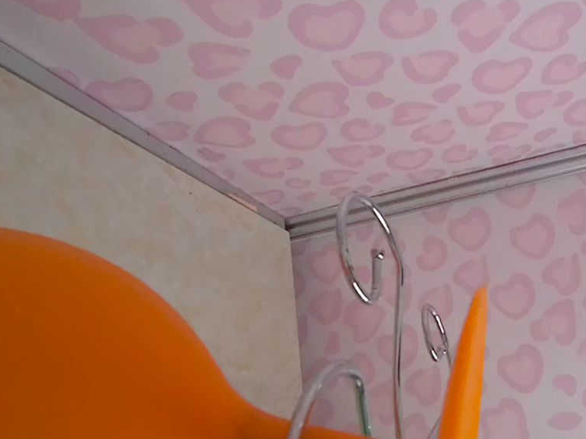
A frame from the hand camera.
Prompt: Work out how far point (446, 301) is from the camera's viewpoint. Give it in millimetres.
Response: about 826 millimetres

Prompt: How far off is point (560, 21) from whoever took this picture? Give it in millimetres.
Response: about 525 millimetres

Prompt: Need to know the nearer one: point (431, 119) or point (173, 15).
Response: point (173, 15)

Prompt: distance camera point (303, 427)
Give it in millimetres.
Response: about 99 millimetres

Prompt: At what distance from the camera does point (552, 69) appear? Give it in millimetres.
Response: about 593 millimetres

Prompt: is point (209, 180) closer than 1600 millimetres to the camera
Response: yes

Prompt: What's the distance between point (173, 15) and point (552, 69)? Give it in millimetres.
Response: about 416 millimetres

